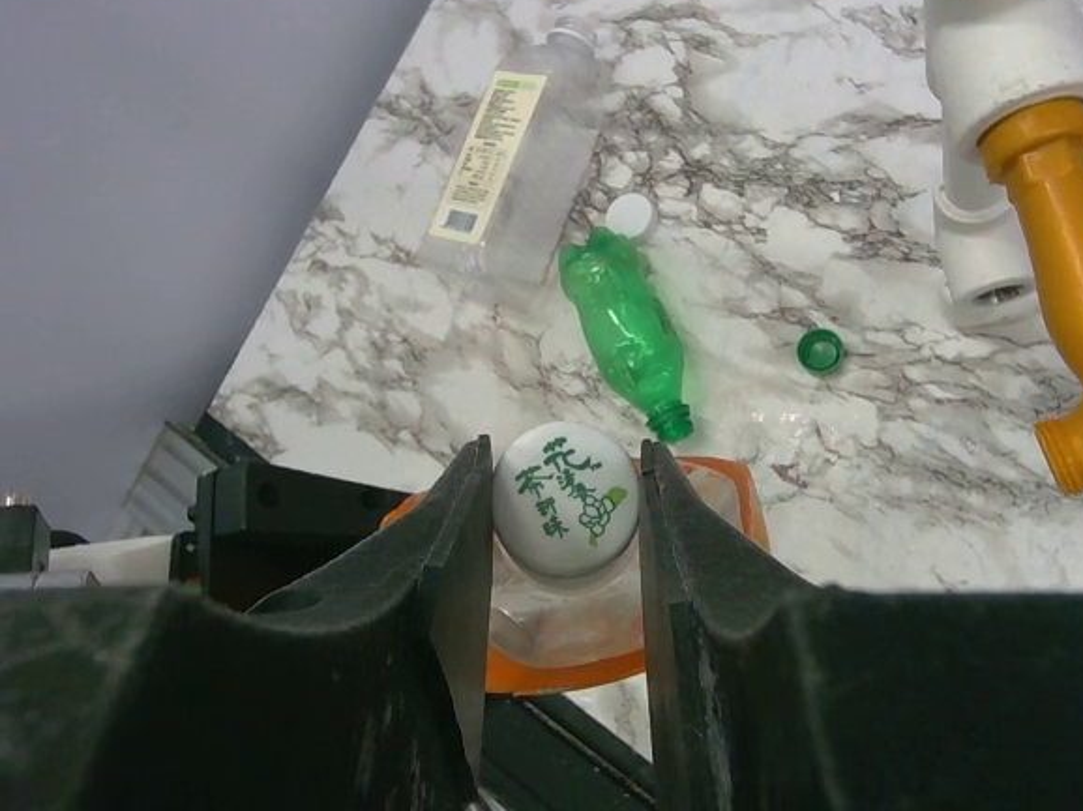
[request] Regardless of apparent size in the photo, which is smaller, the slim green bottle or the dark green cap @ (819, 353)?
[reply] the dark green cap
[request] To reach the dark green cap @ (819, 353), does the small white cap @ (632, 218) need to go left or right, judging by the image?
[reply] right
[request] In the photo, does the dark green cap @ (819, 353) lie right or left of the slim green bottle?
[reply] right
[request] With the small white cap @ (632, 218) as the reference, is the dark green cap @ (819, 353) down or up on screen?
[reply] down
